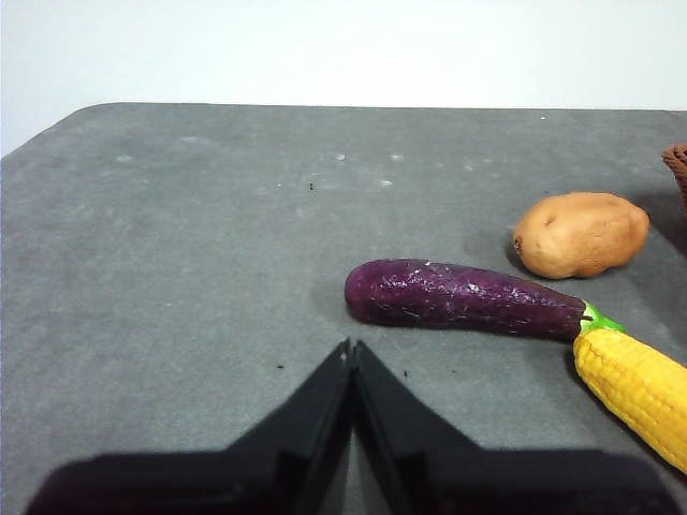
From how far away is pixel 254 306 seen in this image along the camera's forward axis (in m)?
0.33

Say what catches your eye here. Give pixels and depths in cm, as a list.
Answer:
- purple eggplant (463, 298): 29.6 cm
- tan potato (581, 233): 34.0 cm

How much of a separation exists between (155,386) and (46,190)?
0.31 m

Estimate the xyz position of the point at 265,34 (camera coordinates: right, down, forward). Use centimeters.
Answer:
(-11.9, -31.0, 67.8)

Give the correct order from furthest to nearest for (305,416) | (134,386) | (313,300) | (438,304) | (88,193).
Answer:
(88,193)
(313,300)
(438,304)
(134,386)
(305,416)

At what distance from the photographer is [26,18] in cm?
65.7

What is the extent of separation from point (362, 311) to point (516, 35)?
21.99 inches

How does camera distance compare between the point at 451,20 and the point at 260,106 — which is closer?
the point at 451,20

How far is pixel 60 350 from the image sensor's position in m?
0.29

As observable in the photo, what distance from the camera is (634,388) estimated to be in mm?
239

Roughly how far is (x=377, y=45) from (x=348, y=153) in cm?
21.8

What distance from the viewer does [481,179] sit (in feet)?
1.70

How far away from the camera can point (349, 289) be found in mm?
308

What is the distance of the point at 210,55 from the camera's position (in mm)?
691

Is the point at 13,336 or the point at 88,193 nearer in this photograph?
the point at 13,336

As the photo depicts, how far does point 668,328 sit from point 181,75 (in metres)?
0.67

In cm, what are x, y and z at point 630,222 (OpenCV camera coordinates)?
(19.7, -2.5, 34.6)

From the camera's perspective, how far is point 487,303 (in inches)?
11.59
